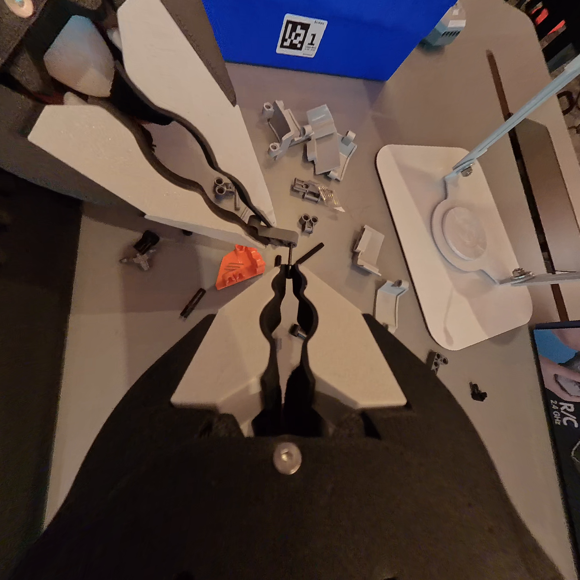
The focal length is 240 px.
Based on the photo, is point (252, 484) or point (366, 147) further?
point (366, 147)

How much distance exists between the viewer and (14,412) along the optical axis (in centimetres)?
11.8

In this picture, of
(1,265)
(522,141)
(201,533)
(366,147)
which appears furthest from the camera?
(522,141)

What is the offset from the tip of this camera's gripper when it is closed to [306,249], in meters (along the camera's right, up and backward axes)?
(0.014, 0.020, -0.059)

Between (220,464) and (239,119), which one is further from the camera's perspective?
(239,119)

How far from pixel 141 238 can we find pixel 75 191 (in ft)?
0.254

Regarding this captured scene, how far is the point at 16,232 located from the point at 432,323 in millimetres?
310

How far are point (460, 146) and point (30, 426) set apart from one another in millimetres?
473

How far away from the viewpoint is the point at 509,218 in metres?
0.315

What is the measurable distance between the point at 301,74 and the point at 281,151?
110 millimetres

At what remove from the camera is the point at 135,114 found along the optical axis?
110mm

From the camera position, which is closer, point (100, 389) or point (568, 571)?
point (100, 389)

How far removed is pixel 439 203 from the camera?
267mm

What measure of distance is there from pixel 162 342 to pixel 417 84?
1.372ft

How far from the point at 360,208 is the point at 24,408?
0.893 feet

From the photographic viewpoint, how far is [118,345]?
0.153 metres

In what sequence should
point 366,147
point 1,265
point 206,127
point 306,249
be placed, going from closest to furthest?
point 206,127 → point 1,265 → point 306,249 → point 366,147

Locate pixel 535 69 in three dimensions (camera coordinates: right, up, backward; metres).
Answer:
(0.442, 0.397, -0.438)

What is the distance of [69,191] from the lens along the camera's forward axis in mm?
95

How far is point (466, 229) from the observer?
267 millimetres

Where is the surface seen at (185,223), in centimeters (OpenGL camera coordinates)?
(-5.1, 3.2, -11.8)

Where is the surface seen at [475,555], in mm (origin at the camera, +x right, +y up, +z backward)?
(29, -42, -38)

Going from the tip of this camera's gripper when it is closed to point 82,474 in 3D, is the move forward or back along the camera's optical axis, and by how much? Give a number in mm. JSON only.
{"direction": "back", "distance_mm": 102}

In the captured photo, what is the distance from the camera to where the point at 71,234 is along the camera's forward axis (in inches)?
5.86

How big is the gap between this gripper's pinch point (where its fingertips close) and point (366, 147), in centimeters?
19.4

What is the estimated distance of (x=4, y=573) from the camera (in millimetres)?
108

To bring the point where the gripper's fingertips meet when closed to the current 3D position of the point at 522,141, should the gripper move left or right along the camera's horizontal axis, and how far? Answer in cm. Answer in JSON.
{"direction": "right", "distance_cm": 35.3}
